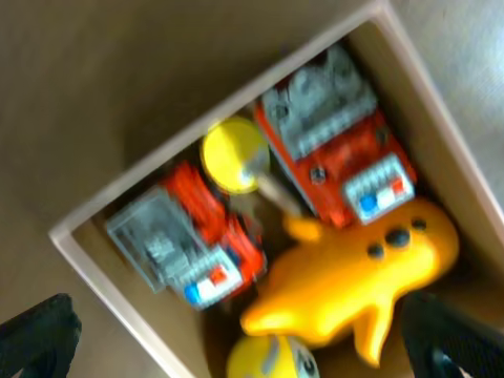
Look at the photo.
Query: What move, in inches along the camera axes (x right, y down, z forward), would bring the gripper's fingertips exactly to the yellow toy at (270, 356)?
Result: 0.7, 2.8, 4.6
